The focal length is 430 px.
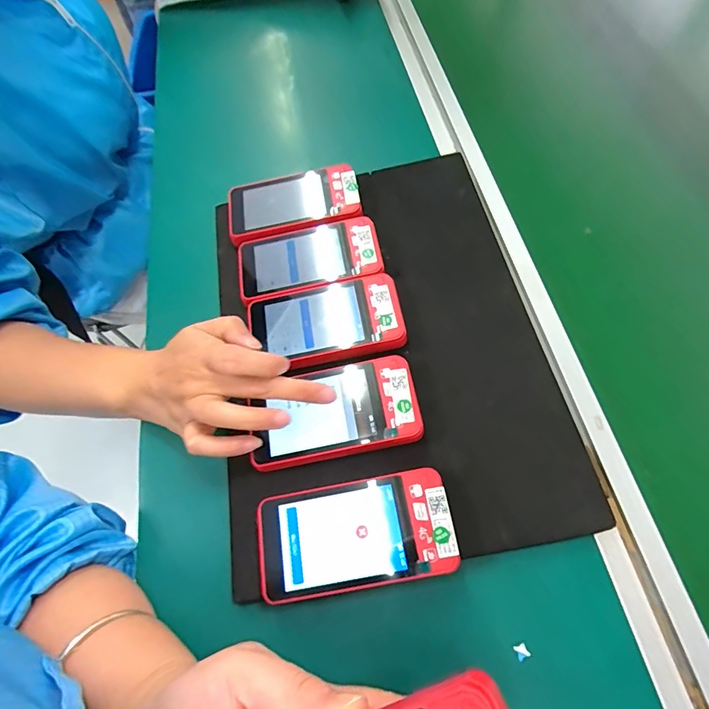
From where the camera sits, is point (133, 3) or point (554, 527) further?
point (133, 3)

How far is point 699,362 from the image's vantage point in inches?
39.39

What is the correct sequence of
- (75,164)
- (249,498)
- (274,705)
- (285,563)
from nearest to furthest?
(274,705) → (285,563) → (249,498) → (75,164)

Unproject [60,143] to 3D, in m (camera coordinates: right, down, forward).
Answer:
(-0.312, -0.224, 0.459)

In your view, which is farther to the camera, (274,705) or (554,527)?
(554,527)

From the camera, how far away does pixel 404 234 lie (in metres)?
0.388

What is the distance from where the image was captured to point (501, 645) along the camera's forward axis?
0.257m

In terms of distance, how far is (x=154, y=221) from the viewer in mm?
610

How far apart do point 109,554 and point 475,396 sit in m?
0.273

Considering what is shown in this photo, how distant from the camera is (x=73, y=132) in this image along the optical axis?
1.516 feet

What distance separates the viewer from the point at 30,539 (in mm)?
262

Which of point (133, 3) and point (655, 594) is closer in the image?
point (655, 594)

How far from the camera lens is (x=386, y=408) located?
0.973ft

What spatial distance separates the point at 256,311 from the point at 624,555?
301mm

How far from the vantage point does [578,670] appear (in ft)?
0.813

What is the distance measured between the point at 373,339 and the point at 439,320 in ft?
0.205

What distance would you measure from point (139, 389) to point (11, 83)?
0.370m

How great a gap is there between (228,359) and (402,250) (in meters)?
0.197

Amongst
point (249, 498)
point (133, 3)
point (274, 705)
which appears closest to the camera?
point (274, 705)

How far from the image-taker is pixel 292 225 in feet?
1.223

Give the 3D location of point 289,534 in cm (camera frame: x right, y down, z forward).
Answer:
(-4.1, 11.3, 27.2)

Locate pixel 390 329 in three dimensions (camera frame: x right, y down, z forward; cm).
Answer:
(2.7, -1.8, 32.3)

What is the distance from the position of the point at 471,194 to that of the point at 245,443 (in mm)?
291
